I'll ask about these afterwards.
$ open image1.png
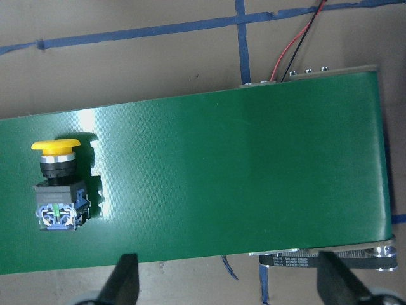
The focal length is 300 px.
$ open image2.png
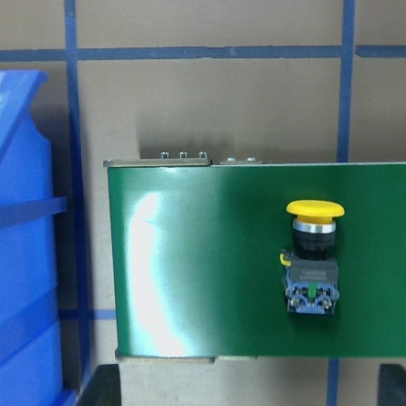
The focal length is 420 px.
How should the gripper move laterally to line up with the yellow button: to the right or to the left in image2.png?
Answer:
Right.
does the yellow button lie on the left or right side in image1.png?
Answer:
Left.
